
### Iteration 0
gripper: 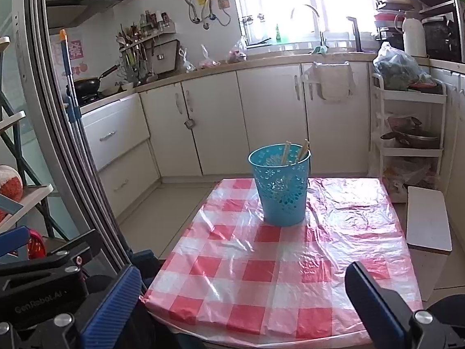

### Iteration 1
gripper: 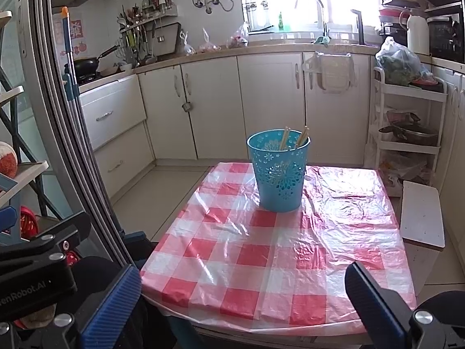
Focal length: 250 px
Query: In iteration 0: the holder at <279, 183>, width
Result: 11.3 cm.
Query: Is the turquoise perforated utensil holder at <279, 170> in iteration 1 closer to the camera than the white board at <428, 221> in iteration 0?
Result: Yes.
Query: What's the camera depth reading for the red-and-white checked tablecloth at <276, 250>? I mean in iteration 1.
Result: 47.6 cm.
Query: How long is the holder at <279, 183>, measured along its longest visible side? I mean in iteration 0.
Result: 19.7 cm.
